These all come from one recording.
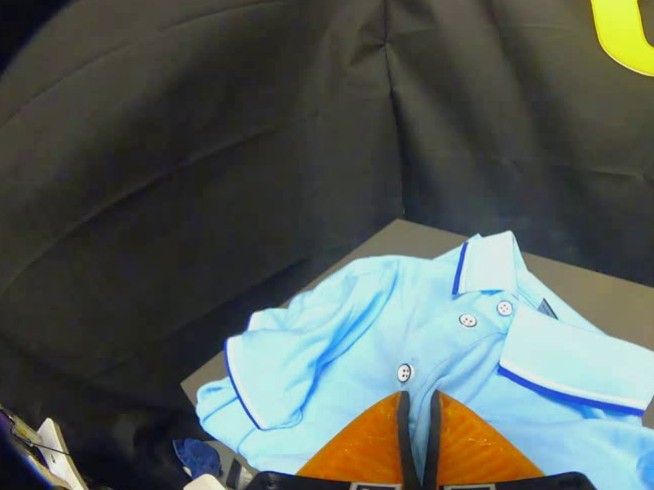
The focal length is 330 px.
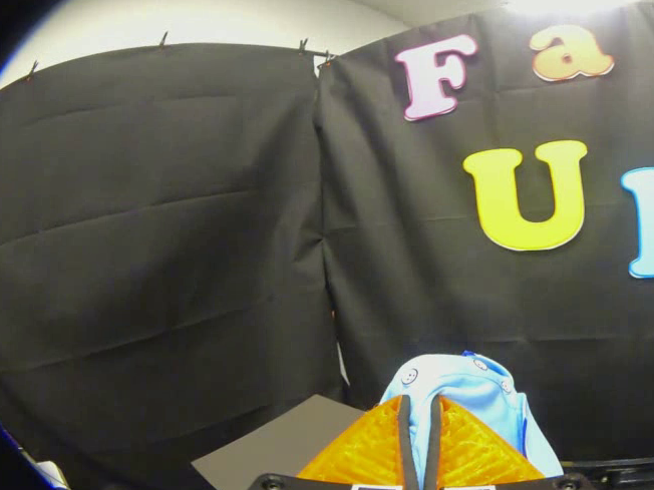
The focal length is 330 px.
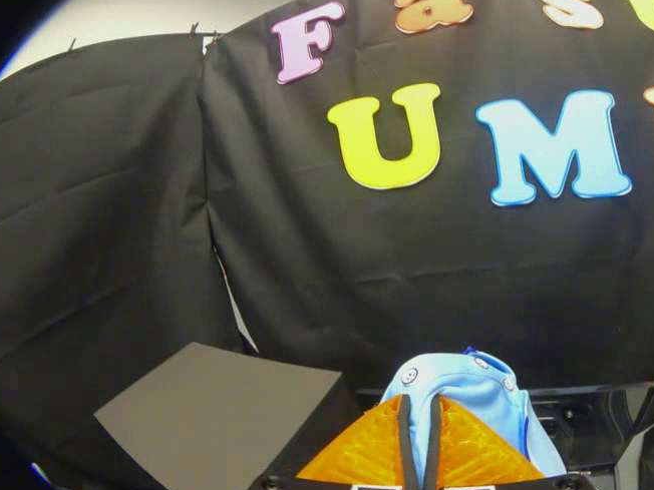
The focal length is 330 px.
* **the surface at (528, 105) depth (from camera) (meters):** 0.595
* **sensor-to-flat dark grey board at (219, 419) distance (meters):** 0.374
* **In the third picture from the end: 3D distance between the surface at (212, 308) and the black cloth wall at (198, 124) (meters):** 0.454
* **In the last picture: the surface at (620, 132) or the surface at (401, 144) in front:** surface at (620, 132)
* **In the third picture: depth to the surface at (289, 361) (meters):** 1.114
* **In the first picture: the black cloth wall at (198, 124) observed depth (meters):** 0.580
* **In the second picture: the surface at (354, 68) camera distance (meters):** 1.020
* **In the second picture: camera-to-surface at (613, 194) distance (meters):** 0.528
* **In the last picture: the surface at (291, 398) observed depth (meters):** 0.386
